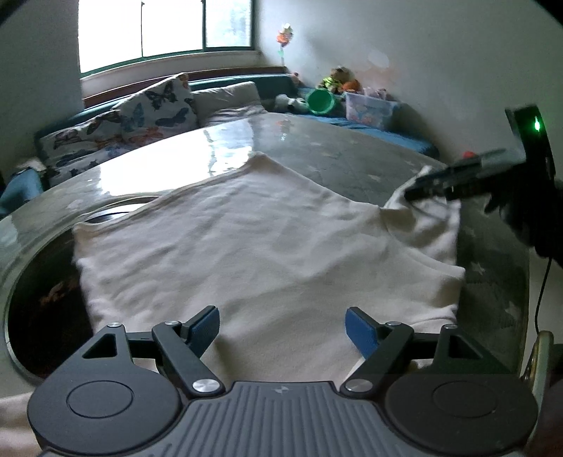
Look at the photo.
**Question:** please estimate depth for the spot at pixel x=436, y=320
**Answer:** Close to 14.8 cm.

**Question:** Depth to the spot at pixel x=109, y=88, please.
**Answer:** About 159.9 cm from the camera.

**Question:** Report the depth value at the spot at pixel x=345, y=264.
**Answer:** 20.0 cm or so.

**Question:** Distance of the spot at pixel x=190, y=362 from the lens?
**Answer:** Looks like 6.8 cm.

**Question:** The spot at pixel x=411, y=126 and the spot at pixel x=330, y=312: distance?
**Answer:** Roughly 204.1 cm.

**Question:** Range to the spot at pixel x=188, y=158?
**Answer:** About 39.8 cm from the camera.

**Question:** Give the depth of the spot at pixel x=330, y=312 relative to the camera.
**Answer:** It's about 16.8 cm away.

